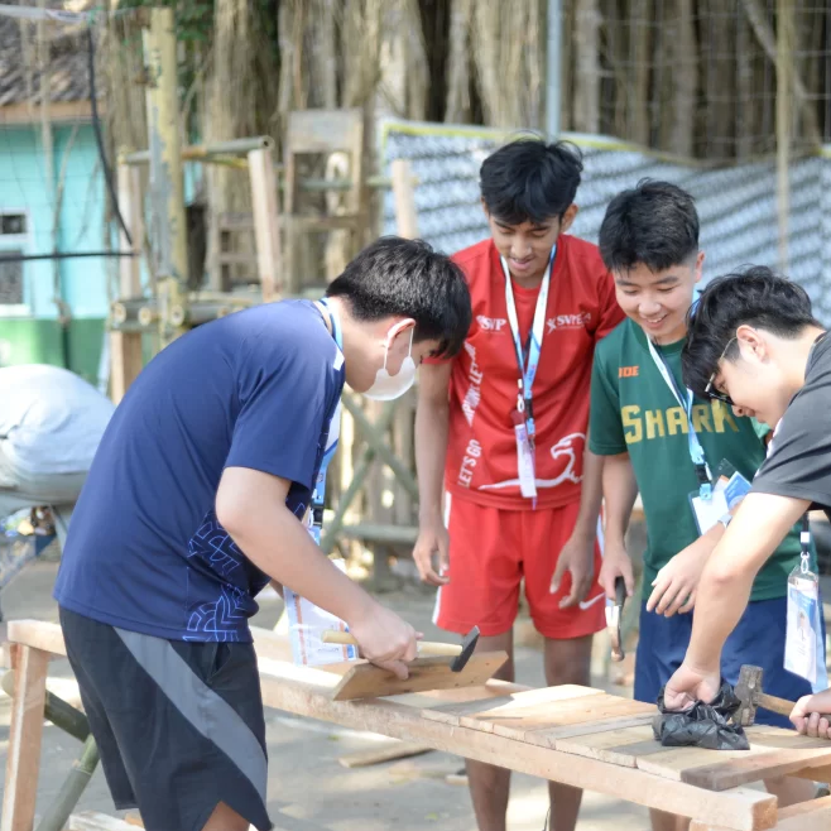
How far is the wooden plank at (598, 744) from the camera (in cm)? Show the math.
Edges: (555, 749), (652, 736)
Physical span ~ 19.0 cm
Span in the image = sqrt((652 - 555)**2 + (749 - 736)**2) = 98 px
Focal length ~ 1330 px
Distance from the camera = focal length * physical span / span in the image = 1330 * 19.0 / 98 = 257.9 cm
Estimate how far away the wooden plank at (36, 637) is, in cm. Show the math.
Edges: (7, 632), (63, 640)
Physical span ~ 15.2 cm
Span in the image = sqrt((63 - 7)**2 + (640 - 632)**2) = 57 px
Distance from the camera = focal length * physical span / span in the image = 1330 * 15.2 / 57 = 354.7 cm
